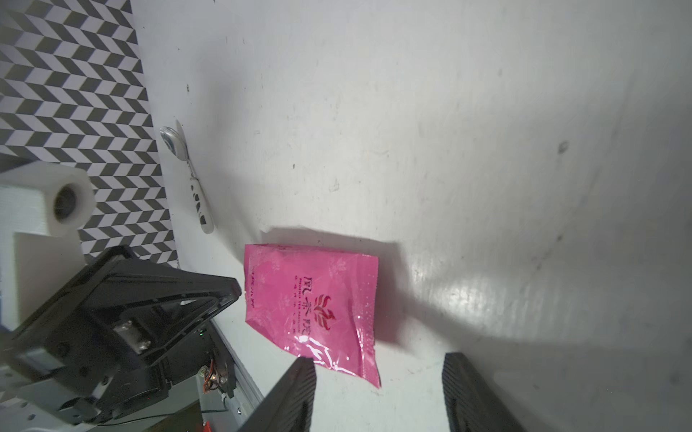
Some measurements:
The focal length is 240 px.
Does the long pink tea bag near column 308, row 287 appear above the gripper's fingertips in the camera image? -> yes
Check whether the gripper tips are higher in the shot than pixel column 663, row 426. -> yes
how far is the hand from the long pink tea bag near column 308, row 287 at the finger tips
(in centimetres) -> 5
